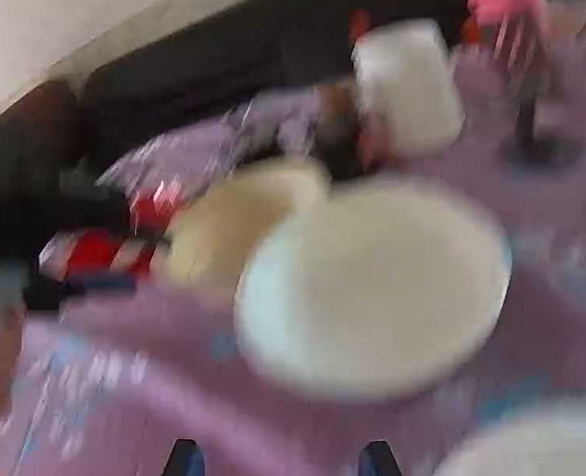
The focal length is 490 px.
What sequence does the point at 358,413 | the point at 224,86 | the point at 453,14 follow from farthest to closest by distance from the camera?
the point at 224,86
the point at 453,14
the point at 358,413

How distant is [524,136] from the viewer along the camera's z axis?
0.40m

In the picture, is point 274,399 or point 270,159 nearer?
point 274,399

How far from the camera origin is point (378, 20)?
135.8cm

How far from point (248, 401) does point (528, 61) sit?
33.8 centimetres

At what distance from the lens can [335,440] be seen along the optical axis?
0.24 m

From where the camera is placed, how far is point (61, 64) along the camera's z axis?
1824 mm

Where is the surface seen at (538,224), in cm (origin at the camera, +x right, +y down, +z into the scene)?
(17.1, -1.6, 31.0)

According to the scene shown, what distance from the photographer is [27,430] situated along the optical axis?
13.43 inches

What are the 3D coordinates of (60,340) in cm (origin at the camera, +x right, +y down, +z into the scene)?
(-22.6, 9.3, 42.3)

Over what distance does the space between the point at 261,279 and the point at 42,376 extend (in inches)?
10.33

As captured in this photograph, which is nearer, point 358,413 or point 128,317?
point 358,413

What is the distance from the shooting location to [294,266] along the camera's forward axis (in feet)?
0.97

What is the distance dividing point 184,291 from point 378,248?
183 mm

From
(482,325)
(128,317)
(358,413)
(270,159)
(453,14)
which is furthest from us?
(453,14)

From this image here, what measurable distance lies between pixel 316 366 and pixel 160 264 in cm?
17.9

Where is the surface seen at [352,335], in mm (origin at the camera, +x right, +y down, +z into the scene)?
(32, 51, 253)

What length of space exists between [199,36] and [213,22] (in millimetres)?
68

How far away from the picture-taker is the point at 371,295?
0.27m

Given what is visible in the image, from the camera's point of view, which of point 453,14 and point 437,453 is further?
point 453,14

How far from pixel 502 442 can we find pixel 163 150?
68.5 cm

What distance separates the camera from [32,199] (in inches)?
9.27

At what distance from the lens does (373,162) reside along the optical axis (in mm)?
439
